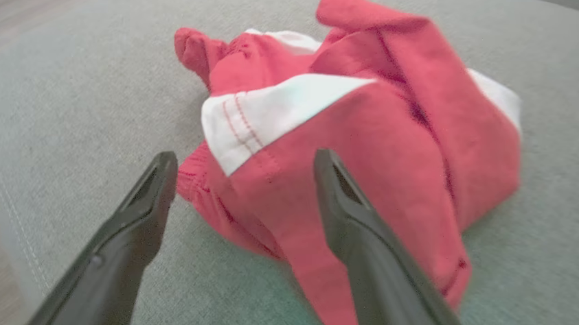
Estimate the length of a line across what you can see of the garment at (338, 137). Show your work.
Real span ≈ 15.2 cm
Endpoints: (233, 39), (467, 257)
Span in pixels = sqrt((467 - 233)^2 + (257 - 39)^2) = 320 px
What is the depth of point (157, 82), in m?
0.29
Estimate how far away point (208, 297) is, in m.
0.17
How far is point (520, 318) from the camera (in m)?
0.14
